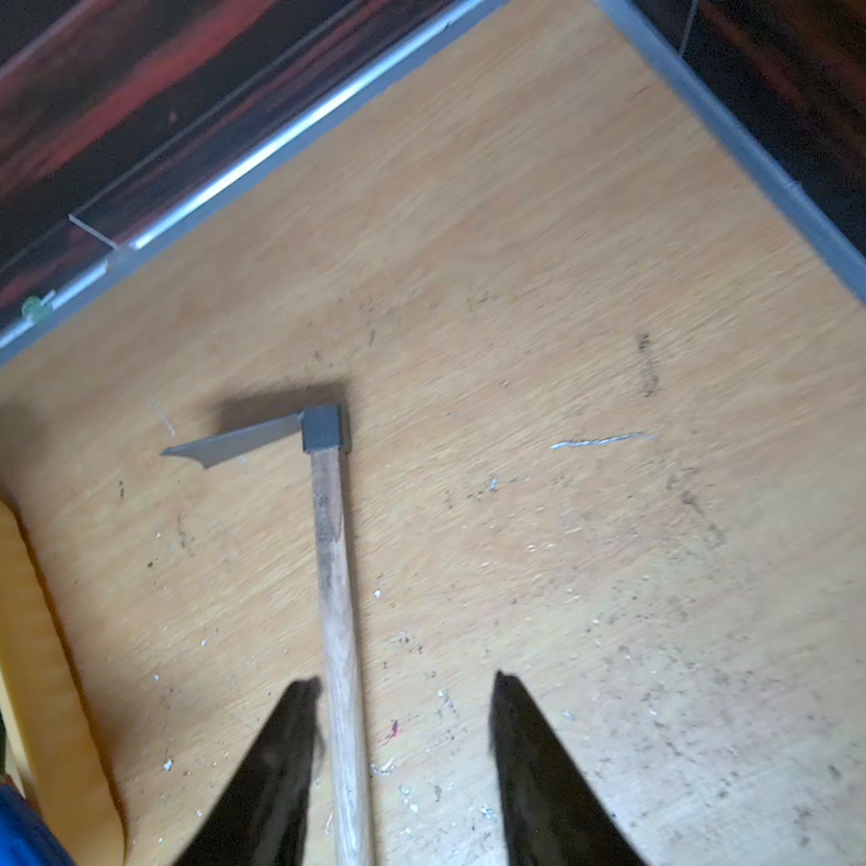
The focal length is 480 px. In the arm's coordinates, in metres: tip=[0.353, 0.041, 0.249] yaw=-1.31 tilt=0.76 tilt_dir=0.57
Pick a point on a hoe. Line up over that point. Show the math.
Hoe: pixel (333, 563)
Spot straight below the gripper: (492, 606)
Offset right in the image ≈ -0.110 m
Offset up in the image ≈ 0.024 m
Image right, in the arm's axes = (cos(yaw), sin(yaw)) = (cos(-1.31), sin(-1.31)) = (0.258, -0.966)
Image up, in the arm's axes = (-sin(yaw), cos(yaw)) = (0.966, 0.258)
Move = offset right · image right + offset up · image up = -0.110 · (0.258, -0.966) + 0.024 · (0.966, 0.258) = (-0.005, 0.112) m
Target = tip + move = (0.353, 0.041) + (-0.005, 0.112) = (0.348, 0.153) m
Distance to move = √((-0.005)² + 0.112²) = 0.112 m
Already lined up (within 0.02 m)? 0.112 ≥ 0.02, so no
